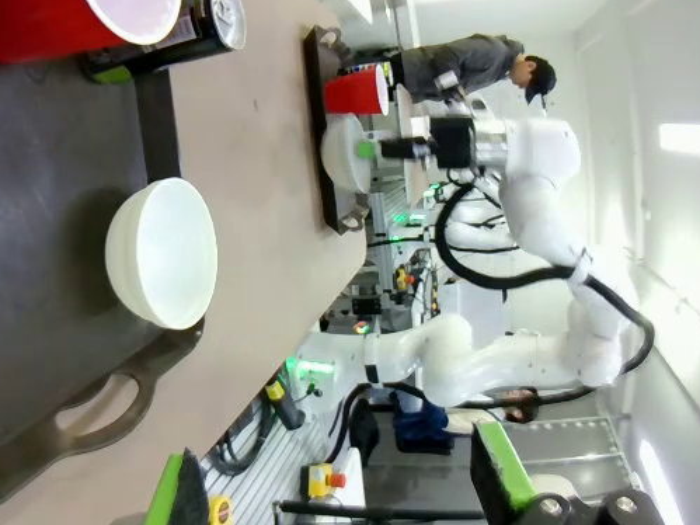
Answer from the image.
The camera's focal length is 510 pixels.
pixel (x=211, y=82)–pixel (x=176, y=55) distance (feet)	0.6
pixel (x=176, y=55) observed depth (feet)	1.1
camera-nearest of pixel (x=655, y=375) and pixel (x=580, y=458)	pixel (x=655, y=375)
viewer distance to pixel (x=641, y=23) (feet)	10.4
